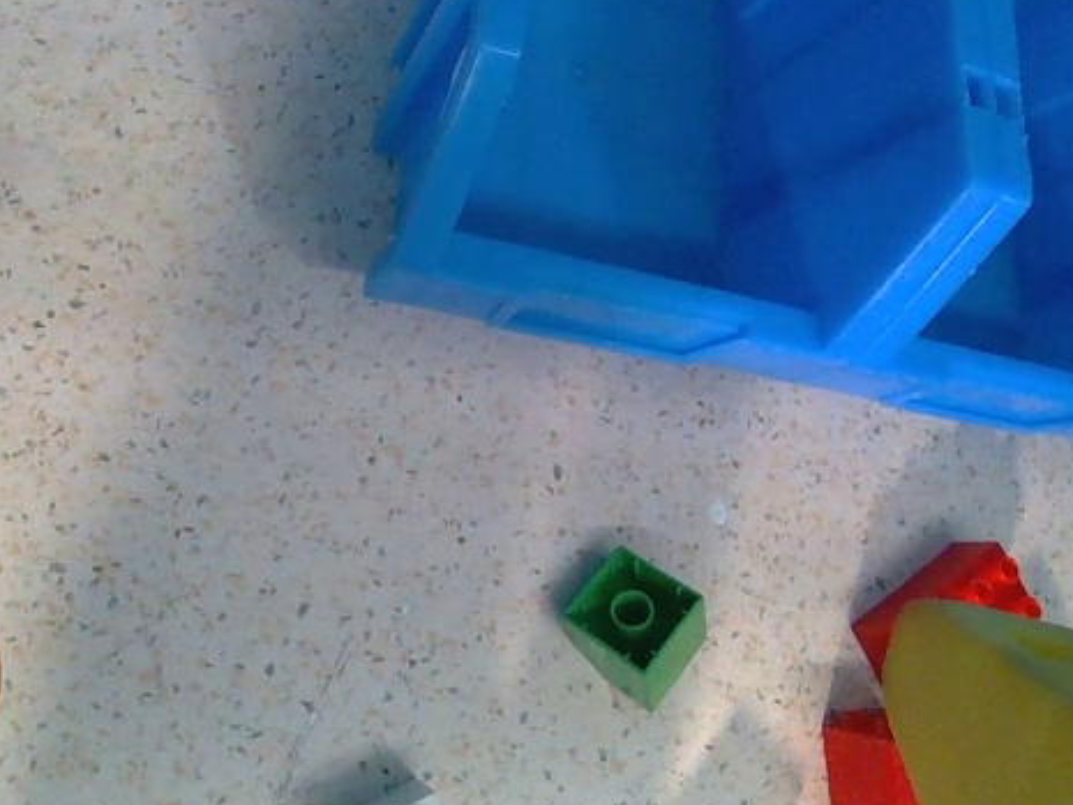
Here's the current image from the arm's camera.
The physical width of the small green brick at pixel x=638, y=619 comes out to 0.04 m.
